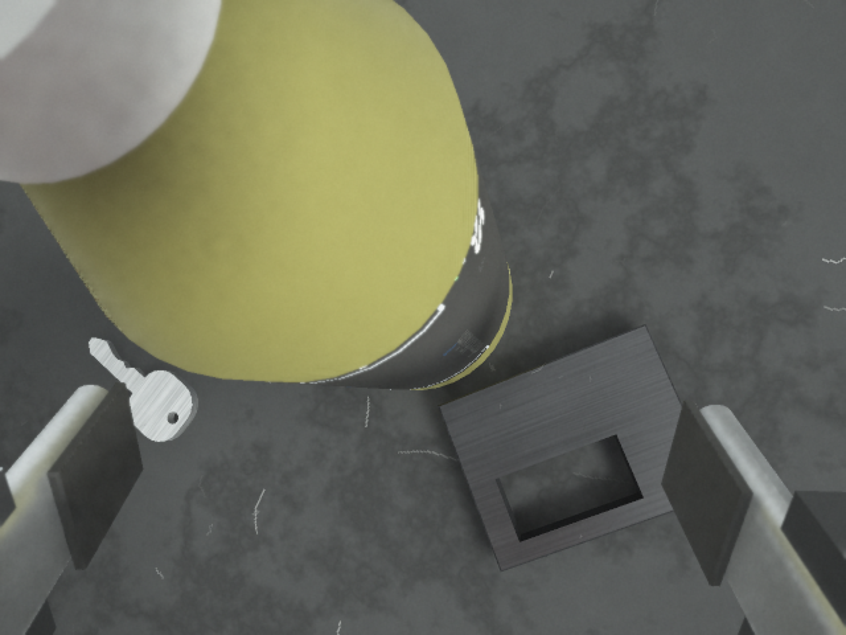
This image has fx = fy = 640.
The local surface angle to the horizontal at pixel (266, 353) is 63°.
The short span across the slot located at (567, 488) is 2 cm.
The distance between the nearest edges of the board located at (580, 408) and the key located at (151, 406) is 8 cm.
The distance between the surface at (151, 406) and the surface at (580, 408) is 13 cm.
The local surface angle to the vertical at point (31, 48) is 0°.
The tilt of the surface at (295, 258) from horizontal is 63°.
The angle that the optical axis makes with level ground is 77°.
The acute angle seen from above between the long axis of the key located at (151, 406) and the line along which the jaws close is 37°.
